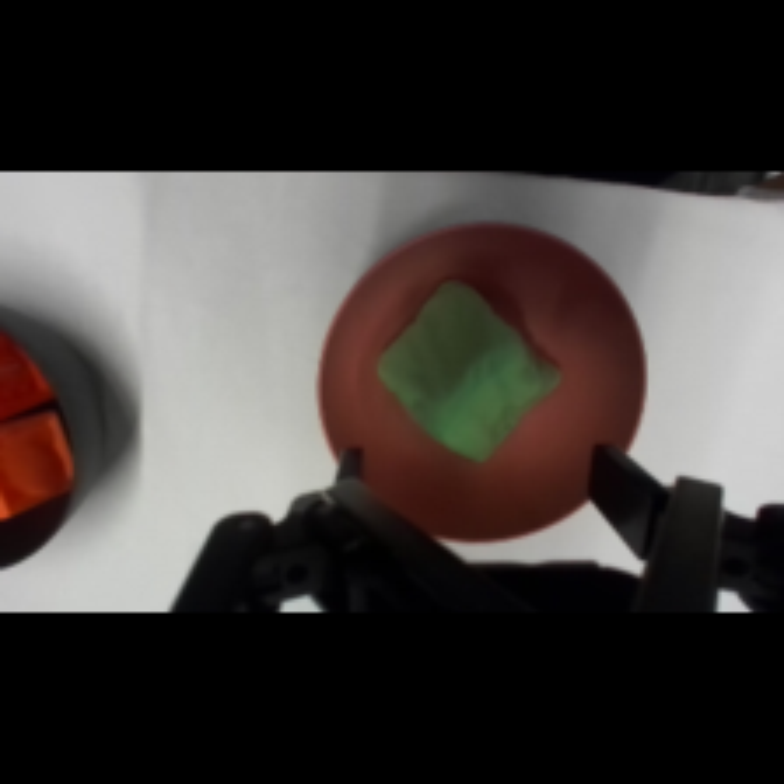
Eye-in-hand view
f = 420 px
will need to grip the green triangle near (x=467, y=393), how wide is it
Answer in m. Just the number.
0.091
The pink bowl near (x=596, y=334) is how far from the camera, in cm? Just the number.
24.3
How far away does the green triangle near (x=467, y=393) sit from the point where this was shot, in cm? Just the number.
24.0
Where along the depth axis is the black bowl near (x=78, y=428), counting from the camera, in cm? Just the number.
24.6
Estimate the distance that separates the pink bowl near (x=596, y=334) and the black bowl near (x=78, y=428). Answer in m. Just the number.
0.305
